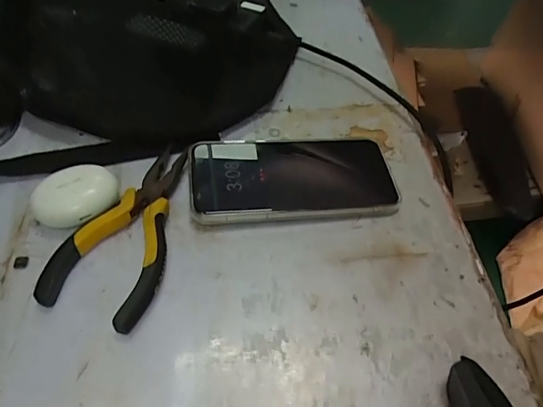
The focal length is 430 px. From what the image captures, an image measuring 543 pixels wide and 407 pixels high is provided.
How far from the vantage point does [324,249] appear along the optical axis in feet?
1.05

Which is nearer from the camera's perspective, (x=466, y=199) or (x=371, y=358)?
(x=371, y=358)

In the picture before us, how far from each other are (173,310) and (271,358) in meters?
0.07

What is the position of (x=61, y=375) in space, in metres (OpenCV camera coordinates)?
(-0.122, 0.101, 0.252)

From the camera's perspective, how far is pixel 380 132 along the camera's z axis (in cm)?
40.1

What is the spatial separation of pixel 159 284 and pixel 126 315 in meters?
0.03

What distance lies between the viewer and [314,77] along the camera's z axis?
1.525ft

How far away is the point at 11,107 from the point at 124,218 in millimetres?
168

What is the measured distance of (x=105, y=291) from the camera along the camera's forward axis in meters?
0.29

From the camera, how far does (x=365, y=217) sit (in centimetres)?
33.6

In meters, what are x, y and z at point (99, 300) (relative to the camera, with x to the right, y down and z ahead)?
(-0.112, 0.064, 0.283)

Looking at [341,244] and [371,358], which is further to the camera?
[341,244]

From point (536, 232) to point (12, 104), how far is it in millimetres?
1309

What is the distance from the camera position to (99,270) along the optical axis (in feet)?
0.97

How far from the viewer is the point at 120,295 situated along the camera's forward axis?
0.28 metres

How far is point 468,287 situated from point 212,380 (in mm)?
187

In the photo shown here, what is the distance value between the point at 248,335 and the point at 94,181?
0.15 metres

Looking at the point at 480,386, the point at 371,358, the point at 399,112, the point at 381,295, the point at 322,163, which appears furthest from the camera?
the point at 399,112

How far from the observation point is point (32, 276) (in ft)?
0.95

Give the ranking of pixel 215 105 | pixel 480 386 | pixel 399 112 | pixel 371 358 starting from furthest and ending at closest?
pixel 215 105 > pixel 399 112 > pixel 371 358 > pixel 480 386

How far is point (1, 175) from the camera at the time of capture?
33.9 cm

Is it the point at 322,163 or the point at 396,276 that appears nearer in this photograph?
the point at 396,276

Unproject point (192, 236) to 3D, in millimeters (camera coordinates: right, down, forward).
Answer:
(-58, 24, 318)
